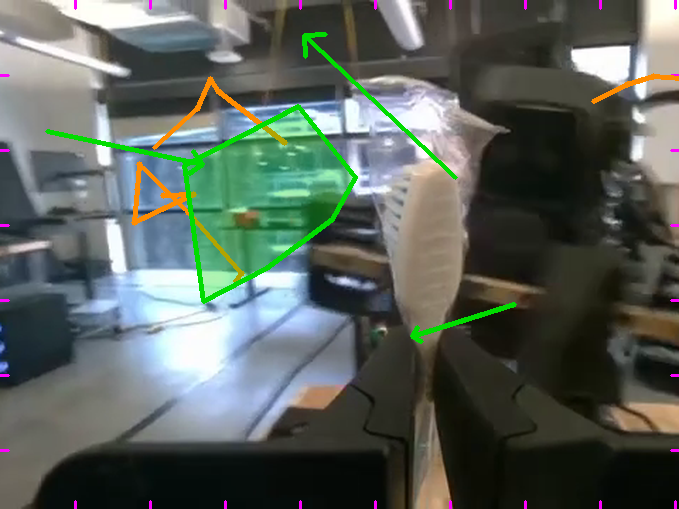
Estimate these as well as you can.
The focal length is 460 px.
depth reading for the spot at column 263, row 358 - 10.6 feet.
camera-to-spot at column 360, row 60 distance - 14.8 feet.
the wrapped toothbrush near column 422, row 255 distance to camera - 0.3 feet.
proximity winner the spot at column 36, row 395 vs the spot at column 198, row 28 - The spot at column 36, row 395.
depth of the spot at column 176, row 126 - 16.9 feet.
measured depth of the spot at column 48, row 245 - 12.4 feet.
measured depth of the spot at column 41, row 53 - 14.6 feet.
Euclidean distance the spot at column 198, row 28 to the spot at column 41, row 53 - 4.7 feet.
